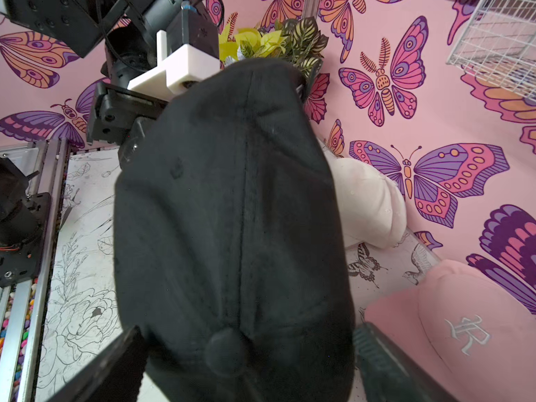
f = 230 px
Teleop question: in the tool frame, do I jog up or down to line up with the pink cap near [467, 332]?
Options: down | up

down

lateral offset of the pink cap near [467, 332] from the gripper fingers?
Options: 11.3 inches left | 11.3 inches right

11.3 inches right

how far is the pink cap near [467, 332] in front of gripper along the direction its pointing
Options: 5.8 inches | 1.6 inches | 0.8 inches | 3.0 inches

5.8 inches

